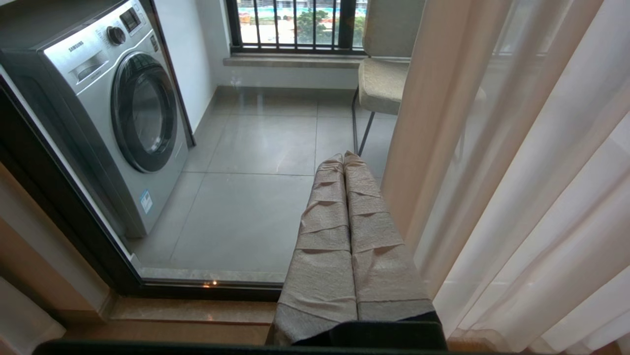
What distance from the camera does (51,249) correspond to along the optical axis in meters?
0.847

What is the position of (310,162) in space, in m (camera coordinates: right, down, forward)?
(-0.032, -0.090, 1.607)

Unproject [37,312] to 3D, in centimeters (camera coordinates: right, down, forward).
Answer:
(-82.4, 38.7, 93.3)

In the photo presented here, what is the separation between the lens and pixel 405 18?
4.836 feet

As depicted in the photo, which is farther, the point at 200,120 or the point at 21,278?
the point at 200,120

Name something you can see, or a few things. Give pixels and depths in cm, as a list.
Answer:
- silver front-loading washing machine (113, 113): 99.8 cm

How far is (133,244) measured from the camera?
130.3cm

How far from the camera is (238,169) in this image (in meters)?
1.595

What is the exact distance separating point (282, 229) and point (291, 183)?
0.253 m

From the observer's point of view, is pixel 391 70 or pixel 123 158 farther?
pixel 391 70

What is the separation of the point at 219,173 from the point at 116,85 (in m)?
0.657

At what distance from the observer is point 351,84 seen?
193.2 centimetres

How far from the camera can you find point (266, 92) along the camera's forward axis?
1.993 m

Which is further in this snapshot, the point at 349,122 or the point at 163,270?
the point at 349,122

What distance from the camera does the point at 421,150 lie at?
0.528 m

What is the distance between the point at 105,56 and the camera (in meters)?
0.965

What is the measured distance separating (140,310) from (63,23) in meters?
0.929

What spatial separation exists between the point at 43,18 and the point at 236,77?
1.097 m
